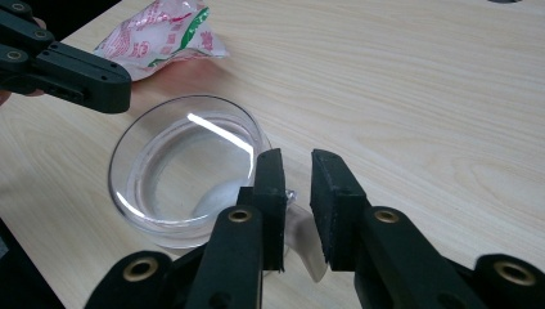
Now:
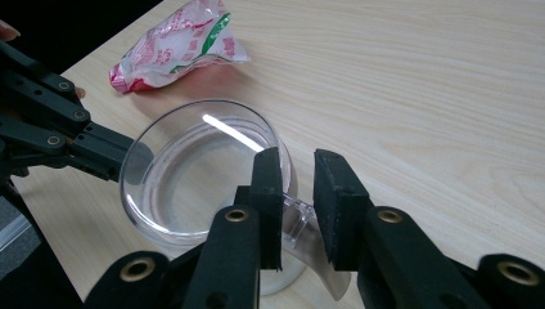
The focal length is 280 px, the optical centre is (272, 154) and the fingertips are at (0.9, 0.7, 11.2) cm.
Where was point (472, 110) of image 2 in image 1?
[436, 105]
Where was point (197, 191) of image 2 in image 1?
[178, 184]
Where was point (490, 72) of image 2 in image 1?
[452, 71]
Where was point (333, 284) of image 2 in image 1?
[313, 265]
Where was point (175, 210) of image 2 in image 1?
[158, 201]
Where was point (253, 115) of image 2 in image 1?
[238, 110]
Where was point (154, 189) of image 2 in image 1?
[139, 182]
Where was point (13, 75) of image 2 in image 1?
out of view
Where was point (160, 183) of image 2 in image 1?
[144, 175]
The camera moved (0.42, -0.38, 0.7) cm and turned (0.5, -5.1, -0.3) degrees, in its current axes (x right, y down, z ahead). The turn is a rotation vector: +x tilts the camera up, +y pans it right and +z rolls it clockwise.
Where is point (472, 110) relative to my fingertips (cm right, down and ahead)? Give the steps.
In image 1: (436, 105)
Lens distortion: small
Corrected for the turn = (436, 105) rotated by (-0.5, 5.1, 0.3) degrees = (471, 106)
Disparity in y = 106 − 110 = -4 px, too small to triangulate
Estimated depth ≈ 23.3 cm
Right of the camera ≈ 16.8 cm
Down from the camera ≈ -3.7 cm
From the fingertips = (right, down, depth) − fingertips = (16.8, -3.7, 23.3) − (0.9, 0.7, 11.2) = (15.9, -4.4, 12.1) cm
Between the fingers? no
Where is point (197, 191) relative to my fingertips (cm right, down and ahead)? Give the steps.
In image 1: (178, 184)
Lens distortion: small
Corrected for the turn = (178, 184) rotated by (-0.5, 5.1, 0.3) degrees = (205, 185)
Disparity in x = 205 − 197 = 8 px, too small to triangulate
Estimated depth ≈ 14.9 cm
Right of the camera = (x − centre x) × depth / focal length = (197 − 272) × 14.9 / 280 = -4.0 cm
Down from the camera = (y − centre y) × depth / focal length = (191 − 154) × 14.9 / 280 = 2.0 cm
From the fingertips = (right, down, depth) − fingertips = (-4.0, 2.0, 14.9) − (0.9, 0.7, 11.2) = (-4.9, 1.3, 3.7) cm
Between the fingers? no
